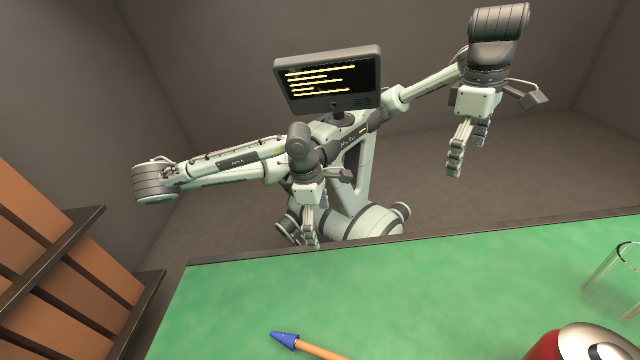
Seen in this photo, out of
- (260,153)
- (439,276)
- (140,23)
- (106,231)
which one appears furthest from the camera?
(140,23)

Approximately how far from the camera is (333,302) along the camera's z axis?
562 millimetres

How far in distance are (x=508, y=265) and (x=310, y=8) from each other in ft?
6.836

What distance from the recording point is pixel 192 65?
7.040ft

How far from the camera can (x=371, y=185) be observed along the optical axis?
6.708 ft

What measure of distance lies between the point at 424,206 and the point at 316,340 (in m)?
1.480

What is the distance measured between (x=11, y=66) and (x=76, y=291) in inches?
44.23

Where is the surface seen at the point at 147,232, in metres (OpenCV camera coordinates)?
(-1.286, 0.391, 1.865)

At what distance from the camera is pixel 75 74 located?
4.896 ft

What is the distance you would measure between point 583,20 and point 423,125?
54.65 inches

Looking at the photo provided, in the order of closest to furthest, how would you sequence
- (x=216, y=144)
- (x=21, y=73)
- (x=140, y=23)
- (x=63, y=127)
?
(x=21, y=73)
(x=63, y=127)
(x=140, y=23)
(x=216, y=144)

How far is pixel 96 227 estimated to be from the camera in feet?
4.891

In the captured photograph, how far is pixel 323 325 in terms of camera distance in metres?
0.528

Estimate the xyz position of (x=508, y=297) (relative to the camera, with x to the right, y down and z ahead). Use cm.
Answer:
(38.7, 24.1, 51.3)

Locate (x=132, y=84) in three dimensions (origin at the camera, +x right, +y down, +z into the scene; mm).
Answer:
(-1438, -732, 1918)

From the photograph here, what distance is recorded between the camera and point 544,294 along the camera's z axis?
1.663 ft

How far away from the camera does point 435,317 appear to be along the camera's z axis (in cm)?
50.6

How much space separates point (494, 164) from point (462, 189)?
1.407ft

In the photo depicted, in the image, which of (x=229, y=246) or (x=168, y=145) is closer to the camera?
(x=229, y=246)

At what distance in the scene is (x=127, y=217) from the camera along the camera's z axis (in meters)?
1.712

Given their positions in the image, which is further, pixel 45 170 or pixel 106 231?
pixel 106 231

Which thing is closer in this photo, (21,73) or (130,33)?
(21,73)

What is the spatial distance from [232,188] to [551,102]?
3153mm
